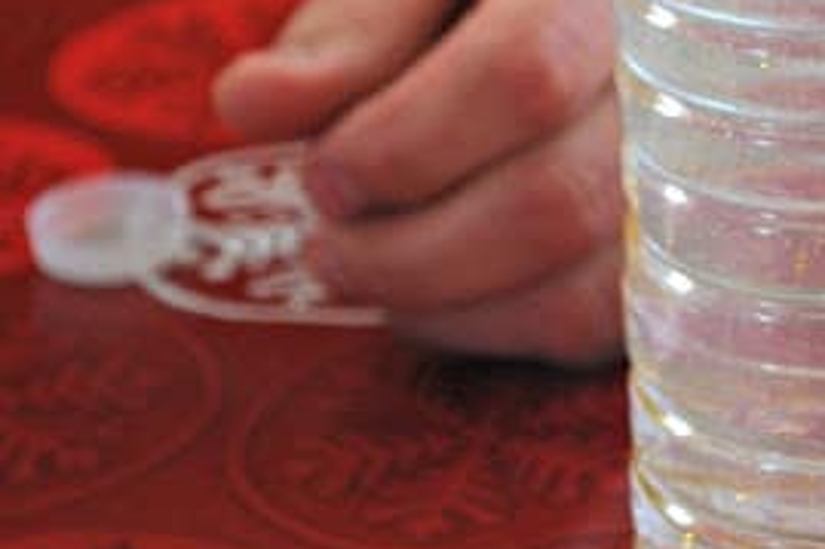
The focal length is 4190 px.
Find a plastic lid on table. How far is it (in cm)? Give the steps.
Pixel: (108, 228)
Endpoints: (29, 243), (188, 210)
Span in pixels = √((188 - 29)² + (243 - 210)²) = 162 px
Physical span ≈ 2.8 cm
Distance = focal length · physical span / span in pixels = 4190 · 2.8 / 162 = 72.4 cm
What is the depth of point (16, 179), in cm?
73.0
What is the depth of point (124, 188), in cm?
72.4
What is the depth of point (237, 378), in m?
0.667
